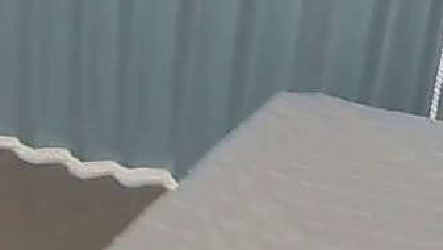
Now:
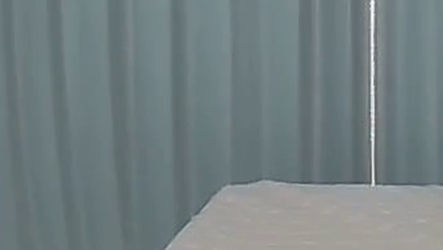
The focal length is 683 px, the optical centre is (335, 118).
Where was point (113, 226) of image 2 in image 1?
[163, 109]
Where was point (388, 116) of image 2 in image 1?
out of view
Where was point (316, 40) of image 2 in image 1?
out of view
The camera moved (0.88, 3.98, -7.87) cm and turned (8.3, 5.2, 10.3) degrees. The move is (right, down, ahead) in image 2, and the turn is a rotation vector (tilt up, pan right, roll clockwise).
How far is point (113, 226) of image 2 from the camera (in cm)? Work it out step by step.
Match in image 1: (163, 109)
Lens distortion: too large to triangulate
Depth by eye ≈ 200.6 cm
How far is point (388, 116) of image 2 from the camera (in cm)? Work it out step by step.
Match in image 1: out of view, so can't triangulate
Depth by eye ≈ 196.1 cm
